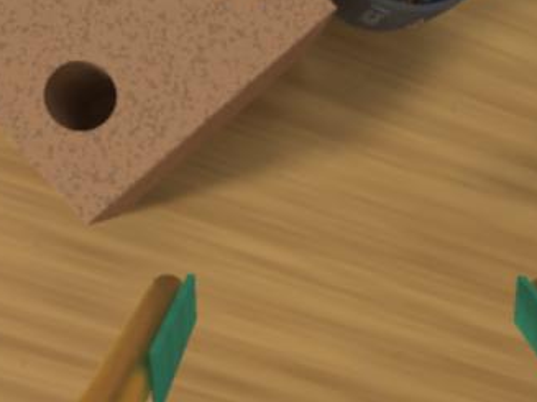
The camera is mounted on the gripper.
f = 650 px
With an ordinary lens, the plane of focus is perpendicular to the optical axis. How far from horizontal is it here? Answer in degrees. 6°
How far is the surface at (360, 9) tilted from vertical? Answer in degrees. 3°
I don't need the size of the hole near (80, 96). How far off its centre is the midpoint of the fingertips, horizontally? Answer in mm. 74 mm
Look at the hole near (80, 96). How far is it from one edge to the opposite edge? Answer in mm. 16 mm
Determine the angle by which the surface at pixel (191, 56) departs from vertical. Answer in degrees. 90°
